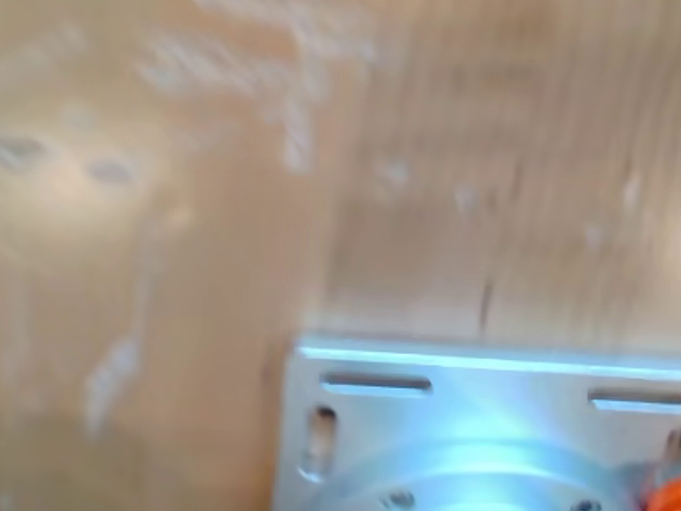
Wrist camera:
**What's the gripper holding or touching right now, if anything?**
Nothing that I can see

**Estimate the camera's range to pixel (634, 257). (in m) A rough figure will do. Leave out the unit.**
0.26

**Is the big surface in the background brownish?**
Yes, it's a brownish, wood-like surface.

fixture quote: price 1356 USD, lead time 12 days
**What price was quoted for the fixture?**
1356 USD

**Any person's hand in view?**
No, there's no hand in view.

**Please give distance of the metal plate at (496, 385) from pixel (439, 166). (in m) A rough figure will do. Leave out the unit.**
0.07

